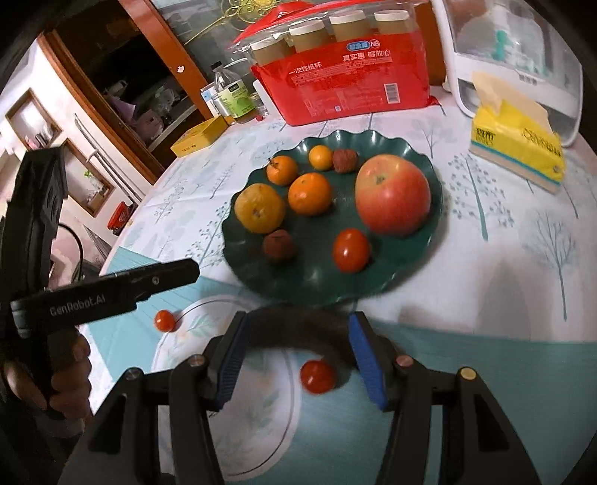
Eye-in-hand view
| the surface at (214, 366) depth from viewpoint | 7 cm |
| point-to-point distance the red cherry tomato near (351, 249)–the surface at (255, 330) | 10 cm |
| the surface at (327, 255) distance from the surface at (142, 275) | 15 cm |
